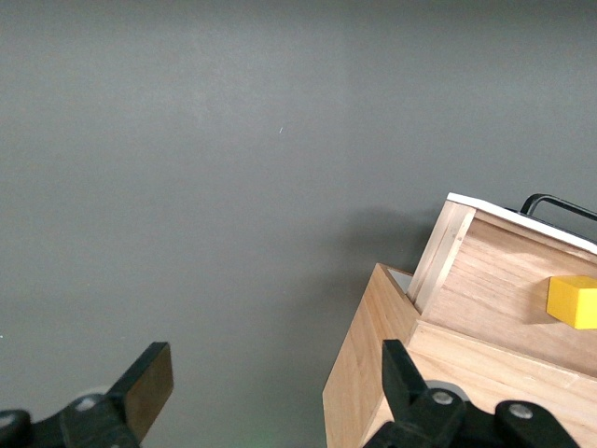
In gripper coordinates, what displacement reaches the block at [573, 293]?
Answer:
32.5 cm to the right / 3.6 cm down / 25.0 cm forward
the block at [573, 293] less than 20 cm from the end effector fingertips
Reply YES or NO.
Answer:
NO
